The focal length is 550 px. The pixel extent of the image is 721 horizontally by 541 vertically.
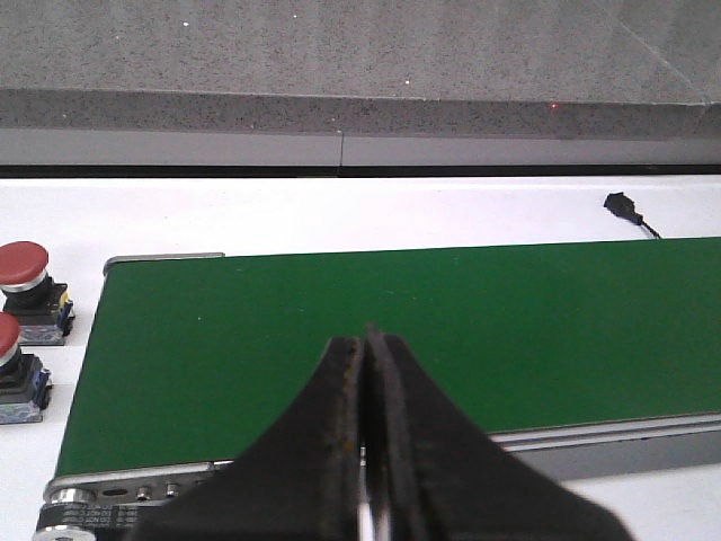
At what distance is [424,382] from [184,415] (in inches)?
9.46

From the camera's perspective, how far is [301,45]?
1.940 feet

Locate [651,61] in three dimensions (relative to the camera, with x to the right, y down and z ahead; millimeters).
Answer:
(334, -212, 642)

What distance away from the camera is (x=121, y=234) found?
491 mm

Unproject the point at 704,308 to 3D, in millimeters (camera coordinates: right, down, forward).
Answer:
(240, 44, 390)

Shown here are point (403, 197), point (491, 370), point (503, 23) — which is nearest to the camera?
point (491, 370)

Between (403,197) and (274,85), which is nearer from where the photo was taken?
(274,85)

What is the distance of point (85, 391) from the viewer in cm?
30.5

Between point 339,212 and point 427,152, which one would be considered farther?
point 427,152

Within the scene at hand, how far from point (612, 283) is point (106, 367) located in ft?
1.114

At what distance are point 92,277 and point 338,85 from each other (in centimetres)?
27.8

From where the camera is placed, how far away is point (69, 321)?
0.410 meters

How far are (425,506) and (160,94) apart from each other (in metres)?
0.498

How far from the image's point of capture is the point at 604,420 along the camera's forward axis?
0.319m

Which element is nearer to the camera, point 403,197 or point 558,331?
point 558,331

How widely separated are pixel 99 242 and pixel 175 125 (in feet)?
0.419

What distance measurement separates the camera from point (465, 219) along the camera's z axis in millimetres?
548

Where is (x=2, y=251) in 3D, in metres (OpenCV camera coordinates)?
(-0.235, 0.004, 0.365)

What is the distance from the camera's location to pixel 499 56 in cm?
61.3

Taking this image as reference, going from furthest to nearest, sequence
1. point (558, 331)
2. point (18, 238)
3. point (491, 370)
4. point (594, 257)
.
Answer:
point (18, 238) > point (594, 257) > point (558, 331) > point (491, 370)

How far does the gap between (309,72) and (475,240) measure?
0.231 metres

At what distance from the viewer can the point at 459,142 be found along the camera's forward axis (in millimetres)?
579

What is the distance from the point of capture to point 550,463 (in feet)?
1.112
